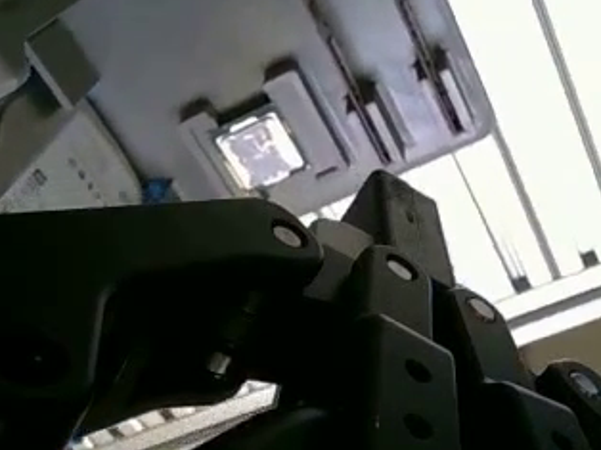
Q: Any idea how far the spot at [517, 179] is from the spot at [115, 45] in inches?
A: around 8.1 inches
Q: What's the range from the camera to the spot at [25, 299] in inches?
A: around 3.1 inches
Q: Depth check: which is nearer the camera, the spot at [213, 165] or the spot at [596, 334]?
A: the spot at [213, 165]
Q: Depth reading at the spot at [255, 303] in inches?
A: around 4.2 inches
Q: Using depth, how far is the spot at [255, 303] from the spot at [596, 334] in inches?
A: around 14.9 inches
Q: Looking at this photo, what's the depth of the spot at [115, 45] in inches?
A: around 14.1 inches
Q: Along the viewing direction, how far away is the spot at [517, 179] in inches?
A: around 15.1 inches
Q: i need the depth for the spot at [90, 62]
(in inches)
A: around 14.3 inches
